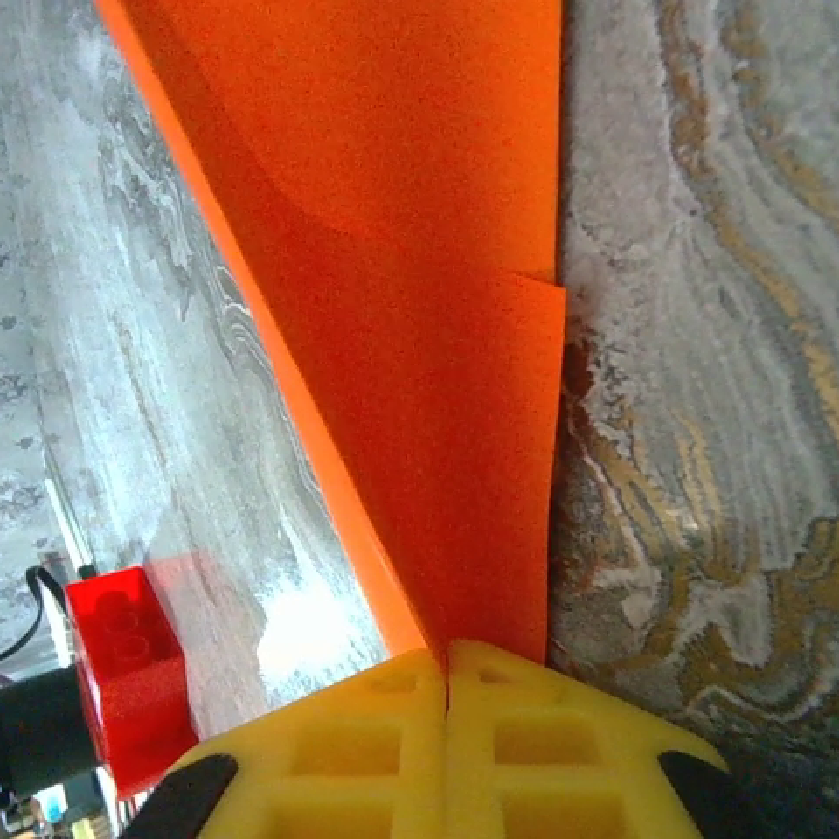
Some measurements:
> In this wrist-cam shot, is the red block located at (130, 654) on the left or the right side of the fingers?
left
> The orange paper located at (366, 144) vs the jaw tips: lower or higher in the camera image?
higher
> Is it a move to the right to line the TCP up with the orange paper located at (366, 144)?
nope
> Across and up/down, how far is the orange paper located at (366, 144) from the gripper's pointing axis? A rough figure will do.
left 1 cm / up 7 cm
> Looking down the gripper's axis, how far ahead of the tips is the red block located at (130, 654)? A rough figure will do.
13 cm
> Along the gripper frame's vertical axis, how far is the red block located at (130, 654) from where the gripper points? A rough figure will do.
down 12 cm
